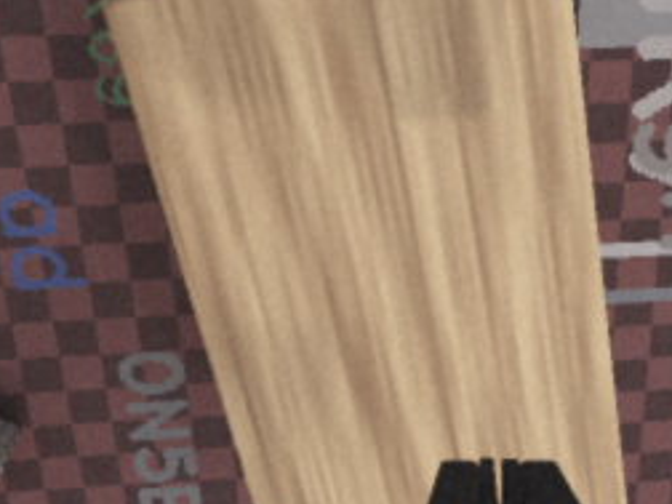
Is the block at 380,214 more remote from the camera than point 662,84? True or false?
false
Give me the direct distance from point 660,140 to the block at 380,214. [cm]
7.6 centimetres
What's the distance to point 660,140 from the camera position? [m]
0.186 metres
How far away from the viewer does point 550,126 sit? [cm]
13.3 centimetres
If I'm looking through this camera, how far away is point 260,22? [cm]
12.7 centimetres
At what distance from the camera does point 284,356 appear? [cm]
14.7 centimetres
